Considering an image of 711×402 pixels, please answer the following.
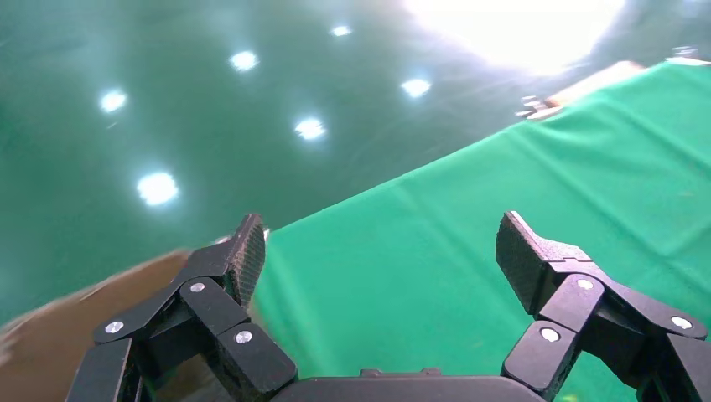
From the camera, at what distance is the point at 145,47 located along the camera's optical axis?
0.715 m

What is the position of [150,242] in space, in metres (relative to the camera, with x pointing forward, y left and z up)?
(0.487, 0.276, -0.050)

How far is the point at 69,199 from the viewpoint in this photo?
1.672 ft

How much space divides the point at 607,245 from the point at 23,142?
86.8 centimetres

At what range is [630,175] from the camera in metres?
0.547

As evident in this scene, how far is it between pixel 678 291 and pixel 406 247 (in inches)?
13.55

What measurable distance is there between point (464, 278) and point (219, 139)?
437 millimetres

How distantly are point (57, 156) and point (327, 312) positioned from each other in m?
0.478

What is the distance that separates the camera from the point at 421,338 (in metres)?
0.432

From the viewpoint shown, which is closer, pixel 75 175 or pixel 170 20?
pixel 75 175

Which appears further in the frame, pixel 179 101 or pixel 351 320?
pixel 179 101

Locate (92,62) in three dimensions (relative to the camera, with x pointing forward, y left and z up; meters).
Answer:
(0.676, 0.494, 0.268)

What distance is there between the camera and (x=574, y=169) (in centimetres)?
55.5

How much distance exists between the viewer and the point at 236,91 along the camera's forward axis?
0.671 meters

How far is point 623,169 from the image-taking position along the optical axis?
553mm

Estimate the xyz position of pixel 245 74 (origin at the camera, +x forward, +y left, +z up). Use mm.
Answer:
(698, 213, 251)

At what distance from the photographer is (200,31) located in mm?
764

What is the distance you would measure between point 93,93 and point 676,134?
981 mm

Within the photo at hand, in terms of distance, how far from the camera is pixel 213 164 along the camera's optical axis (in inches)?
22.49

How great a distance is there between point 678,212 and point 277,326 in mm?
571

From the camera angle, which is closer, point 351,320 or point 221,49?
point 351,320
